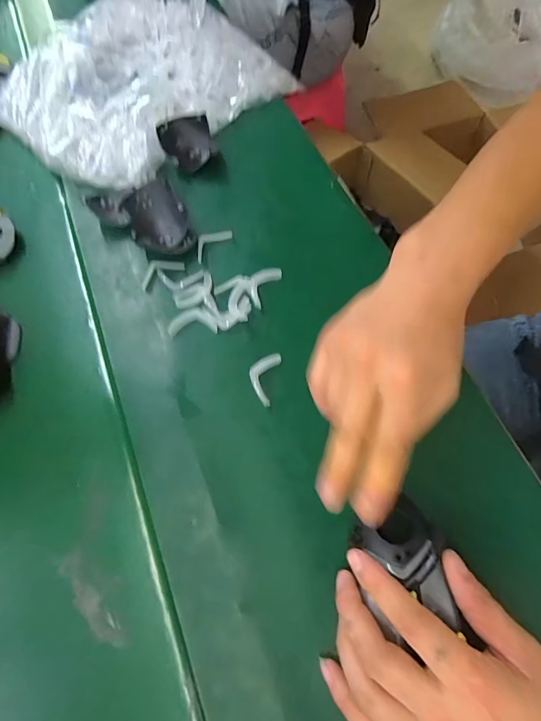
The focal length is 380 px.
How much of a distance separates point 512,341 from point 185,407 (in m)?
0.37

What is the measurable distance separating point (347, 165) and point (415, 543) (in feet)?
2.84

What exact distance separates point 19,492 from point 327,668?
0.61 metres

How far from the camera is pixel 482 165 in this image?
0.29 meters

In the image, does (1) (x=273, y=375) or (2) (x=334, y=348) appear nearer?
(2) (x=334, y=348)

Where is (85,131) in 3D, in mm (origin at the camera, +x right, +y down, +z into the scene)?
(-208, -257, 423)

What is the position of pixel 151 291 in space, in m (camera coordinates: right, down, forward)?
(-0.120, -0.069, 0.381)

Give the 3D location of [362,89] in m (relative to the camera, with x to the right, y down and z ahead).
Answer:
(0.365, -1.079, 1.502)

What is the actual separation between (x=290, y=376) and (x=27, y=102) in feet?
1.54

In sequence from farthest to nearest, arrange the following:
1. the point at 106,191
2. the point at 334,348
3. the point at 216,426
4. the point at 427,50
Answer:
the point at 427,50
the point at 106,191
the point at 216,426
the point at 334,348

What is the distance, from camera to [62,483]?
69.1 centimetres

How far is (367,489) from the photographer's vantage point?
9.53 inches

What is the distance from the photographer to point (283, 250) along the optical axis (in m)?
0.41

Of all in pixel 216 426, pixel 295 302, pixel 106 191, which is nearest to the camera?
pixel 216 426

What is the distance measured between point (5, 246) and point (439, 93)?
4.437 feet

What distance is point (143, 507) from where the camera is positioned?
0.31m

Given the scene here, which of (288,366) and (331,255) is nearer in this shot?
(288,366)

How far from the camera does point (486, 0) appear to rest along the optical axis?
4.240 feet

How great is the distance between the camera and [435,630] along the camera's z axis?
22.3 cm

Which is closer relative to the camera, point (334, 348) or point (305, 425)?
point (334, 348)

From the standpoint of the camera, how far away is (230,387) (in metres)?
0.34

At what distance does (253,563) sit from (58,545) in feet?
1.73

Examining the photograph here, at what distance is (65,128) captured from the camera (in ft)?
1.40
